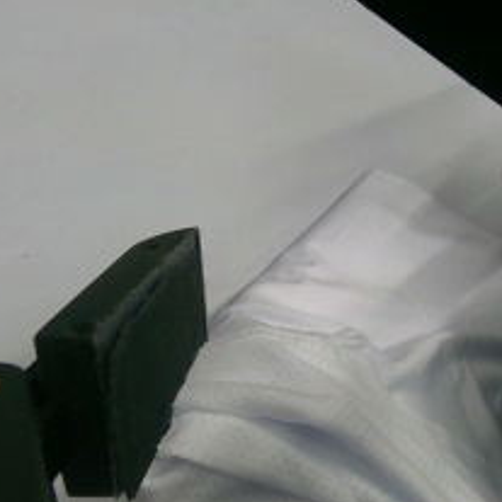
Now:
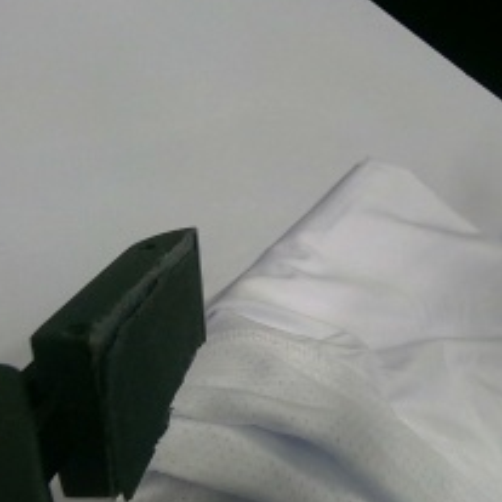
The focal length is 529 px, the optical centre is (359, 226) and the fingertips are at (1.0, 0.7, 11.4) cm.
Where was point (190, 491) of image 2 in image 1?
[209, 476]
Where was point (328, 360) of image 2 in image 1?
[334, 350]
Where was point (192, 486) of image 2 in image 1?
[211, 472]
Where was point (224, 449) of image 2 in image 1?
[238, 439]
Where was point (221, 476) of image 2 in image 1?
[236, 463]
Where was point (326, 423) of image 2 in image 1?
[332, 410]
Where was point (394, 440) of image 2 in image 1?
[394, 425]
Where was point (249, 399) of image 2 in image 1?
[260, 391]
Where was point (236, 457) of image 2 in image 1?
[249, 445]
